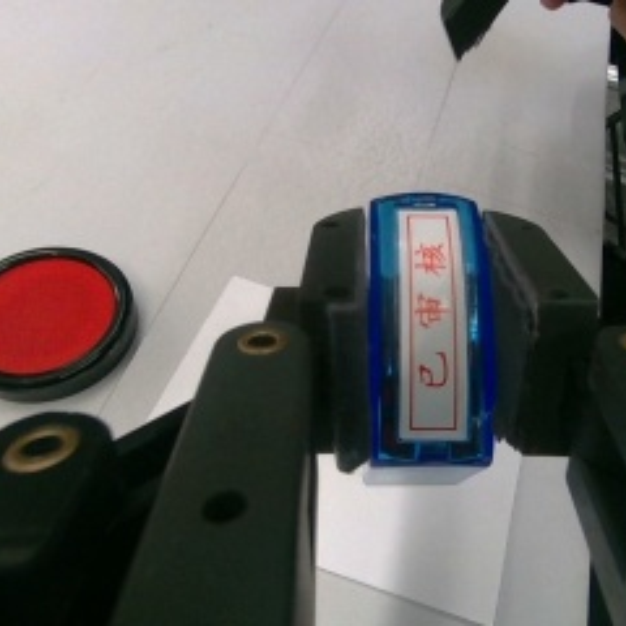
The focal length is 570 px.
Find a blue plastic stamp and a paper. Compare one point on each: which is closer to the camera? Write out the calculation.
Blue plastic stamp: at (431, 329), depth ≈ 9.3 cm
Paper: at (413, 541), depth ≈ 21.2 cm
Depths: 9.3 < 21.2
Answer: blue plastic stamp
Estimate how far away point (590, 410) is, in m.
0.082
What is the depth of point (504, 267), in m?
0.096
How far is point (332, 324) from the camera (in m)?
0.086
